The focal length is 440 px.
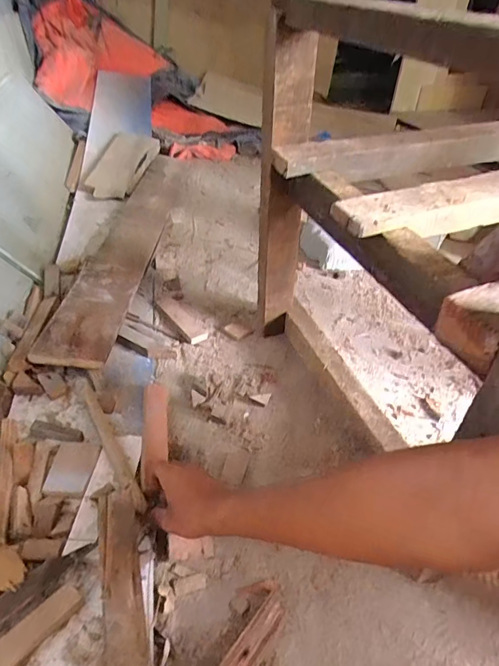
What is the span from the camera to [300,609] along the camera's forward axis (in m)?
0.50

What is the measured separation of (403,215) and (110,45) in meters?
1.92

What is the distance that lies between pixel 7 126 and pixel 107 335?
2.679ft

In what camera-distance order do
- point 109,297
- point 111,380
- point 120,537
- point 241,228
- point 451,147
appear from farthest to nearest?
1. point 241,228
2. point 109,297
3. point 111,380
4. point 451,147
5. point 120,537

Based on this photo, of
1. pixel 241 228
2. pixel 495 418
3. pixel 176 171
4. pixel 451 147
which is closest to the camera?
pixel 495 418

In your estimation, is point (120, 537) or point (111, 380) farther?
point (111, 380)

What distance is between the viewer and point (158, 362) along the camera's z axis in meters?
0.79

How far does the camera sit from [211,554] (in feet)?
1.77

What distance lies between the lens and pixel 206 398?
0.74 metres

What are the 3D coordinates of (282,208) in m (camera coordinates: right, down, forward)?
(0.050, -0.188, 0.665)

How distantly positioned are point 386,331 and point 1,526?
719mm

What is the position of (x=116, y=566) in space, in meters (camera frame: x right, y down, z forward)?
(-0.139, 0.243, 0.459)

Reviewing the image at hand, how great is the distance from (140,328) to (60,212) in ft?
1.81

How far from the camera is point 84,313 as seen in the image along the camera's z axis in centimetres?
81.8

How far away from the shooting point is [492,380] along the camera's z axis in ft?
1.14

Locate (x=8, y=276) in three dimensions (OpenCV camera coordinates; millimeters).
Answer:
(-481, -112, 884)

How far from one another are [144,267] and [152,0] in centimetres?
189.5

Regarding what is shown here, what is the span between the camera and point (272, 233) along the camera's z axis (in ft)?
2.31

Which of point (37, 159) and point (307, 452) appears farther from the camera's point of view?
point (37, 159)

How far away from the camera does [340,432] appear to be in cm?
68.8

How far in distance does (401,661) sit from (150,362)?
553 mm

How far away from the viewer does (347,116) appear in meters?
1.94

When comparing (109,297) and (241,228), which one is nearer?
(109,297)
